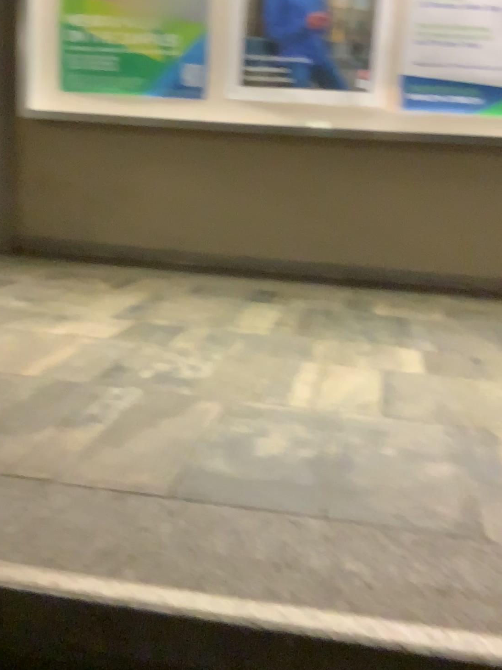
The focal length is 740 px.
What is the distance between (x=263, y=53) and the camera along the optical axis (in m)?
3.84

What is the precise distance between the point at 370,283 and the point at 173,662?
3110mm

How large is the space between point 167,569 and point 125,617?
9 centimetres

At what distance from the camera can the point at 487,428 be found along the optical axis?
6.16 feet

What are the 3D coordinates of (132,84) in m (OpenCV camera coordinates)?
(-0.66, -1.39, 4.05)

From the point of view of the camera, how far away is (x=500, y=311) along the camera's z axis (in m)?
3.40

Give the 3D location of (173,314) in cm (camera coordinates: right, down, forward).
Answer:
(-30, -8, 291)

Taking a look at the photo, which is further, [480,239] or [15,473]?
[480,239]

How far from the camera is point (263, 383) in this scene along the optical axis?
6.89 ft

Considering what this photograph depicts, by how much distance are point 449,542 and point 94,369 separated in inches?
46.0

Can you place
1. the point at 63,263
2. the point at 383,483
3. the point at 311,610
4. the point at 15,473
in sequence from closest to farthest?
1. the point at 311,610
2. the point at 15,473
3. the point at 383,483
4. the point at 63,263

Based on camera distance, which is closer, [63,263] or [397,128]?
[397,128]

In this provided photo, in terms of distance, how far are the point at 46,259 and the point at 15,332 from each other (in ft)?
5.86

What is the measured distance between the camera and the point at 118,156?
4.15m

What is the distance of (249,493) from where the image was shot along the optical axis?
4.67ft

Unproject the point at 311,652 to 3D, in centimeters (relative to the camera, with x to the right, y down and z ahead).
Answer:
(8, 43, 101)

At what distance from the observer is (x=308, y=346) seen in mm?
2588

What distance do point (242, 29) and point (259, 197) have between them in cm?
89

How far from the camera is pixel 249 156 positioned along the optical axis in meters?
4.02

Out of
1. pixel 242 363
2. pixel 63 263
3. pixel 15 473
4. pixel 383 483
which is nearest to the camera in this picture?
pixel 15 473

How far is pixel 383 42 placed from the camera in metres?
3.70

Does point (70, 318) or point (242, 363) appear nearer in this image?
point (242, 363)

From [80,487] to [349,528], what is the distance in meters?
0.49
